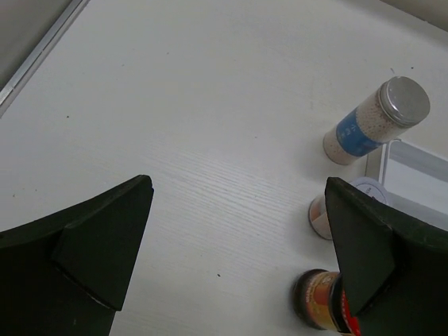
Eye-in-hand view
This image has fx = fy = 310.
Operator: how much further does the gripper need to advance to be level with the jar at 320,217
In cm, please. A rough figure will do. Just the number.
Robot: 10
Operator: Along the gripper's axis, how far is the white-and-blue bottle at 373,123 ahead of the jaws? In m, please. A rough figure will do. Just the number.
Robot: 0.17
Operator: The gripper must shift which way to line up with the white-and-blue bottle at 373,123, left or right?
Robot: right
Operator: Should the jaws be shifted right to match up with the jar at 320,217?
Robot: yes
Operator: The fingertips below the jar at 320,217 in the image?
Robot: no
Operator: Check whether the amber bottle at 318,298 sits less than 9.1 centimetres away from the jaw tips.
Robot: no
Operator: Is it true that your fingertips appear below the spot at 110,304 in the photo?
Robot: no
